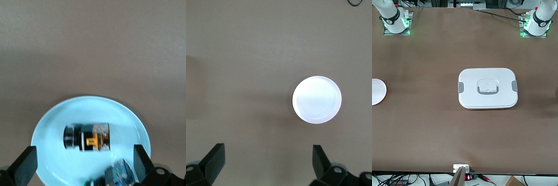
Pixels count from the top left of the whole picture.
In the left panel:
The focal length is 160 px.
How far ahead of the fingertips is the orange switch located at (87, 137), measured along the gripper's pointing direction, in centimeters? about 6.2 cm
